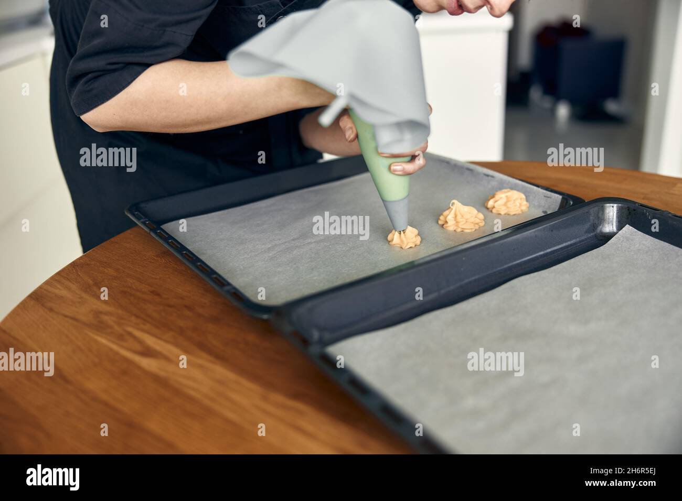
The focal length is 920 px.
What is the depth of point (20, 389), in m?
0.731
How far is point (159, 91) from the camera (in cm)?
86.3
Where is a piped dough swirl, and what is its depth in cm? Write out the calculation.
Location: (461, 218)
Edge pixels: (438, 217), (485, 220)
Span in the image = sqrt((485 - 438)**2 + (220 - 217)**2) = 47 px
Real span ~ 4.8 cm
Distance = focal length * real span / span in the image = 920 * 4.8 / 47 = 94.0 cm
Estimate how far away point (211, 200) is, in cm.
102.3
